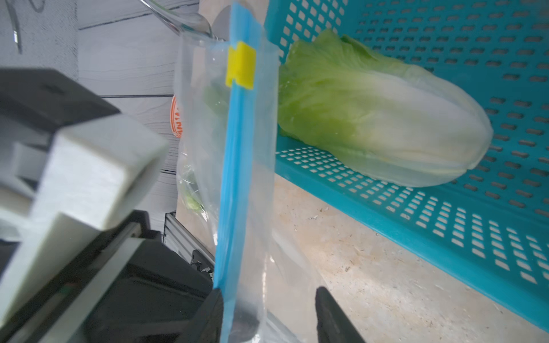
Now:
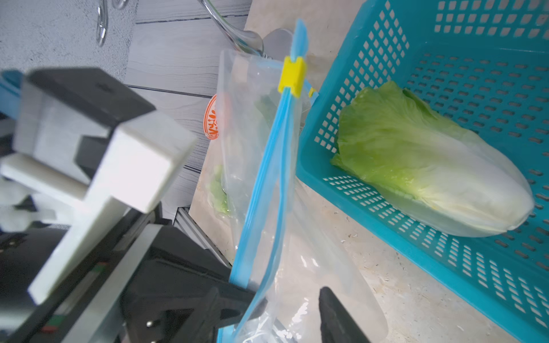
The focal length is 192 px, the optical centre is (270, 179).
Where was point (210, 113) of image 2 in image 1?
[176, 111]
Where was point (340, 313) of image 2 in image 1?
on the gripper
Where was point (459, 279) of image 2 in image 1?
[409, 232]
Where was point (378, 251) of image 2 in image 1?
[350, 221]
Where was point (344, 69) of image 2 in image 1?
[275, 26]
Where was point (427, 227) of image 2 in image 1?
[389, 184]
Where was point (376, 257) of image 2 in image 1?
[349, 228]
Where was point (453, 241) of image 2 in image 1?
[418, 194]
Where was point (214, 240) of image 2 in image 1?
[201, 240]
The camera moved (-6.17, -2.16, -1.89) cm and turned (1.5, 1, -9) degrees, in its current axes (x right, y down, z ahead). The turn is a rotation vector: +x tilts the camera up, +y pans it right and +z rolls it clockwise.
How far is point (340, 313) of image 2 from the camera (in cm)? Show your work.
Same point in image 1: it moves with the camera, so can't triangulate
Depth by eye ≈ 7.3 cm
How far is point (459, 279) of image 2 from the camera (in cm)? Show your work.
Same point in image 1: (409, 232)
Lens distortion: small, but non-square pixels can throw off triangulation
Depth by eye ≈ 14.9 cm
